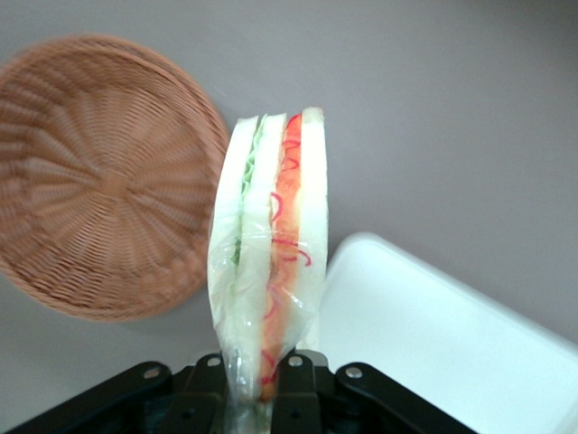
The z-distance from the camera to the sandwich located at x=271, y=245 is 13.6 cm.
Seen from the camera, the point at x=495, y=320 lies at a depth of 42.7 cm.
The distance from the point at x=559, y=372 to the sandwich located at x=271, y=245 is 48.7 cm.
The point at x=544, y=335 lies at a distance from the point at x=158, y=383 of about 48.6 cm.
Weighing the point at x=158, y=383 against the point at x=544, y=335 for camera distance, the nearer is the point at x=158, y=383.
From the lens, the point at x=170, y=78 is about 34.1 cm away.
